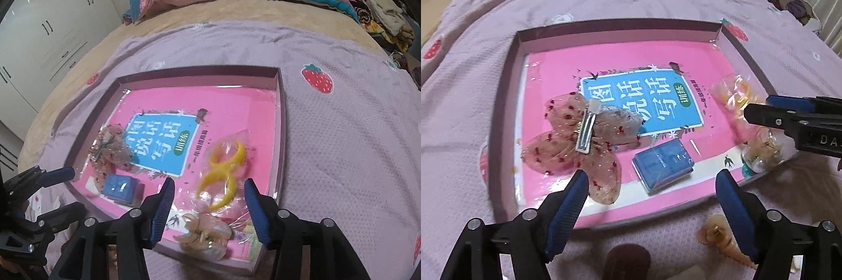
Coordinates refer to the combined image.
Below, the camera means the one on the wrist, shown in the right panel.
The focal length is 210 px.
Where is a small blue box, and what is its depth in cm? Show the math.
Location: (663, 160)
Opposite edges: (638, 177), (687, 151)
Size in pixels = sqrt((687 - 638)^2 + (177 - 151)^2) = 55 px
Physical size ≈ 4.6 cm
Depth = focal length * physical size / size in pixels = 210 * 4.6 / 55 = 17.6 cm
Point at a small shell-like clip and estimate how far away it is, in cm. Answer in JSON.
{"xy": [719, 239], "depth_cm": 14.3}
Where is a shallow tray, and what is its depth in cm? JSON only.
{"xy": [503, 115], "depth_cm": 16.2}
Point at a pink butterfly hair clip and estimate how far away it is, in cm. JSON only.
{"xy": [575, 143], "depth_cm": 15.6}
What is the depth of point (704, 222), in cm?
16.4
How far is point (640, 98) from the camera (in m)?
0.223
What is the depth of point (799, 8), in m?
1.075
